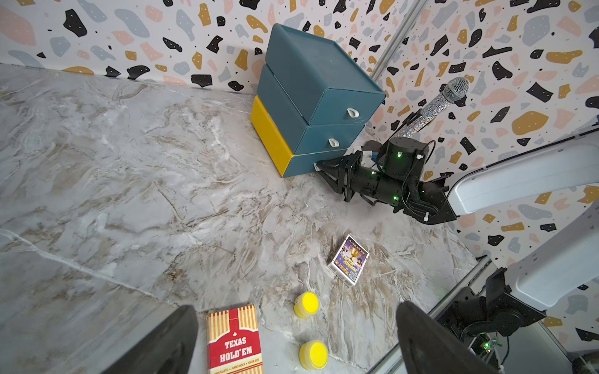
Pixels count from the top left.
Prompt: The teal drawer located at [327, 86]: still ahead of the fingertips after they advance 200 millimetres in the direction they face?
Response: yes

Prompt: Do we move right or left to line up with the teal drawer located at [327, 86]?
Response: right

Prompt: In the camera on the hand, the teal drawer located at [327, 86] is how much up or down from the gripper center line? Use millimetres.
Response: 81 millimetres up

